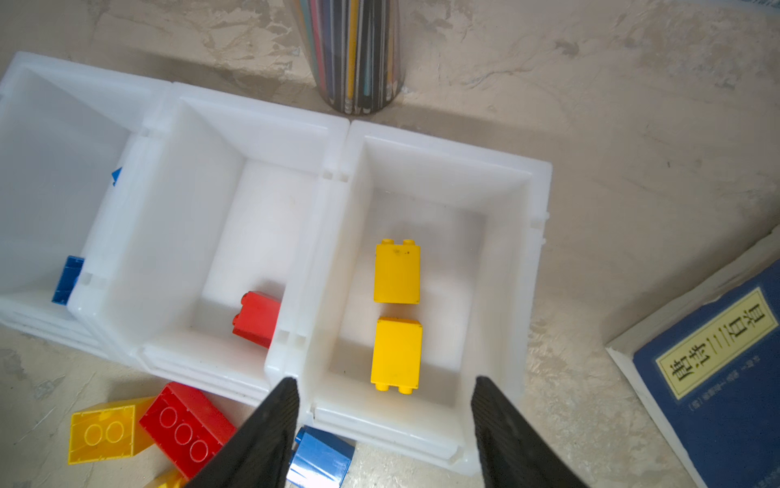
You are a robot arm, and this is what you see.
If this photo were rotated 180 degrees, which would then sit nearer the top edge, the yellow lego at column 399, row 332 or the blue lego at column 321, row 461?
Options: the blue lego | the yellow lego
the blue lego
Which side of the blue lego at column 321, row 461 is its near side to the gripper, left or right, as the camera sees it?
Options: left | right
right
